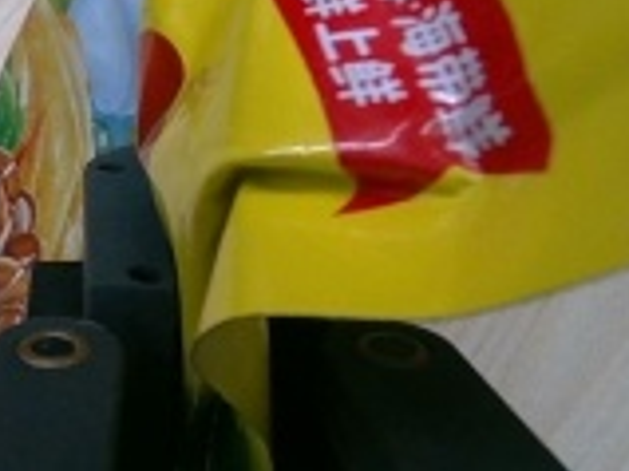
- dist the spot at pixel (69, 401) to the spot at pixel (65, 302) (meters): 0.025
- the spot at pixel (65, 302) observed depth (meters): 0.090
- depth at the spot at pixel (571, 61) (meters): 0.056
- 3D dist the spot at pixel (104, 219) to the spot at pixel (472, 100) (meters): 0.046
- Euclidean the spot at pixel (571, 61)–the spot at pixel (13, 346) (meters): 0.049
